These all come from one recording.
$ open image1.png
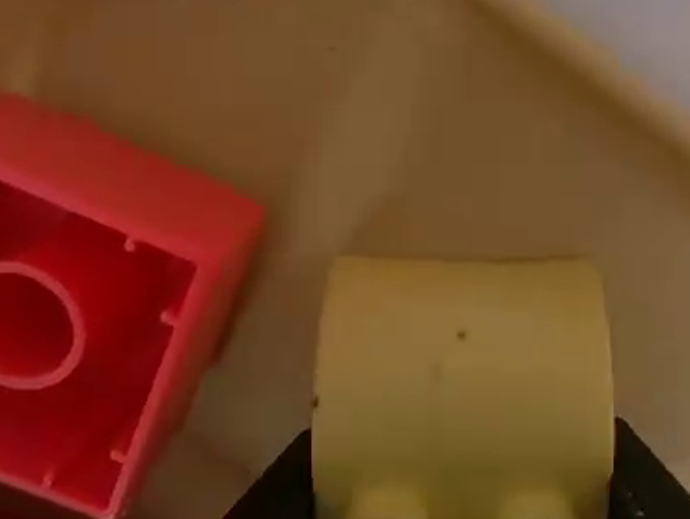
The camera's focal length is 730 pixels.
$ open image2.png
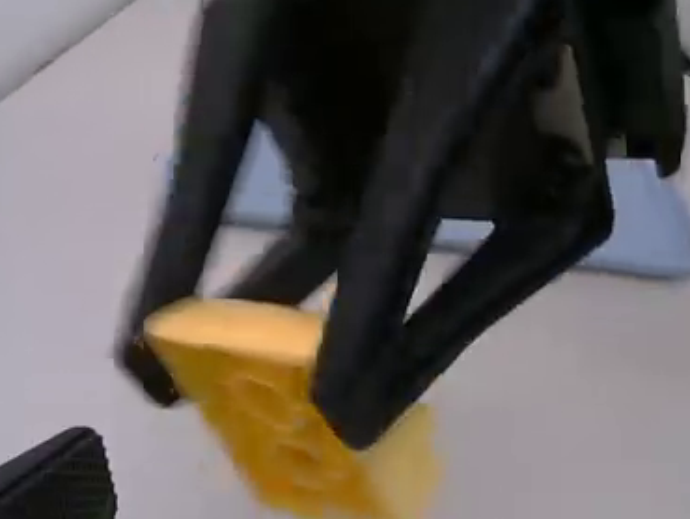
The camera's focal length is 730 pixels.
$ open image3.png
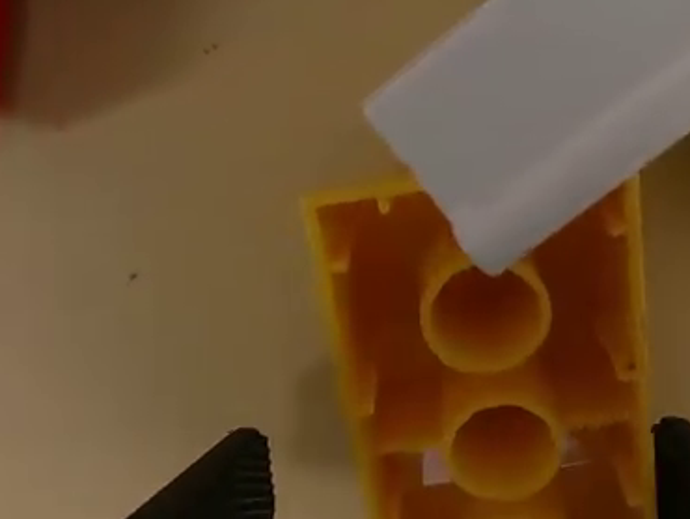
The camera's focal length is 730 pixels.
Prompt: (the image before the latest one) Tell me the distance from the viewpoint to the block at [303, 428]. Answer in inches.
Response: 4.4 inches from the camera.

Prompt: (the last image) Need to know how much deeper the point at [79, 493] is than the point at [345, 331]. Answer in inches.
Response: Just about 1.4 inches.

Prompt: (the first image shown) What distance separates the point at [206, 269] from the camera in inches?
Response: 2.9 inches.

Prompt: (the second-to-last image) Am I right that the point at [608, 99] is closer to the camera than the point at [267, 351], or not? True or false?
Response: False.

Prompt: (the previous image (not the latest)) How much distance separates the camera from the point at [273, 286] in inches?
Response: Somewhere near 5.8 inches.

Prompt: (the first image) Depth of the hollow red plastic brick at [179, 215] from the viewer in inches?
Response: Roughly 3.0 inches from the viewpoint.

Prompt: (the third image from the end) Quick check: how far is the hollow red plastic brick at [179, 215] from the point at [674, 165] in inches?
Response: They're about 2.2 inches apart.

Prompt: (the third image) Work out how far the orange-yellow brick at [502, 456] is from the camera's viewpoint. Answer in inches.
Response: Approximately 3.3 inches.

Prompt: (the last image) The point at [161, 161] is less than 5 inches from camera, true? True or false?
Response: True.

